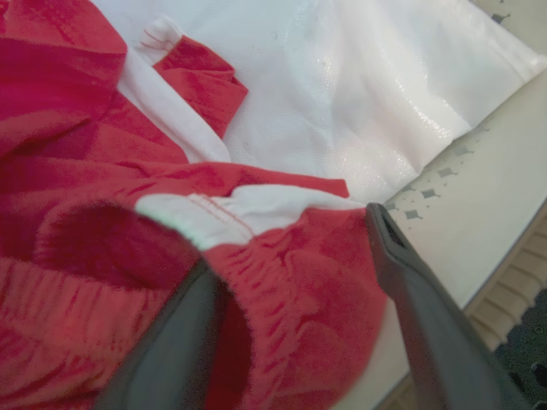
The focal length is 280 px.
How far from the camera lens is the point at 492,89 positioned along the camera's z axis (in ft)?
0.364

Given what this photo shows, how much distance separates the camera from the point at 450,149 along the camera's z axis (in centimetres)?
12.3

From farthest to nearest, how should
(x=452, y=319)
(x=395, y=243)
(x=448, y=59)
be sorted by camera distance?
1. (x=448, y=59)
2. (x=395, y=243)
3. (x=452, y=319)

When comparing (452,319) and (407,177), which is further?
(407,177)

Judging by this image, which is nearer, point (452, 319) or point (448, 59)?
point (452, 319)

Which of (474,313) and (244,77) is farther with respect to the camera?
(244,77)

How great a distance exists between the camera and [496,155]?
0.330 ft

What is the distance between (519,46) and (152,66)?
0.161 meters

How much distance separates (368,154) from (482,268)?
0.073 meters

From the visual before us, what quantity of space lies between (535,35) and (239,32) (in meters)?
0.131

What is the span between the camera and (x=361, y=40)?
126mm

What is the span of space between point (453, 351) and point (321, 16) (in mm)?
144

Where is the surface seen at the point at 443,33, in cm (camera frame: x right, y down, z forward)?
(7.8, -8.0, 11.6)

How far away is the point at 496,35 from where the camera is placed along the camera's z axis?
0.108 meters

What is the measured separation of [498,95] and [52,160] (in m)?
0.180

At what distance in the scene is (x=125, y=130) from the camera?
119 mm

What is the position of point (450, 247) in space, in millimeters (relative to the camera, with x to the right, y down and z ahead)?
(64, 16, 93)

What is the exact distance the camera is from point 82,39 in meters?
0.112

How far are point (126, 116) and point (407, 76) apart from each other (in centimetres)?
12.8

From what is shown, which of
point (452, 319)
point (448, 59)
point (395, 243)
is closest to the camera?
point (452, 319)

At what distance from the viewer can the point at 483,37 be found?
0.111m

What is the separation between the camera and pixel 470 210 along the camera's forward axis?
0.096 metres

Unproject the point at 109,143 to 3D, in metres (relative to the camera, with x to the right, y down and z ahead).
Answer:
(-0.065, -0.024, 0.115)
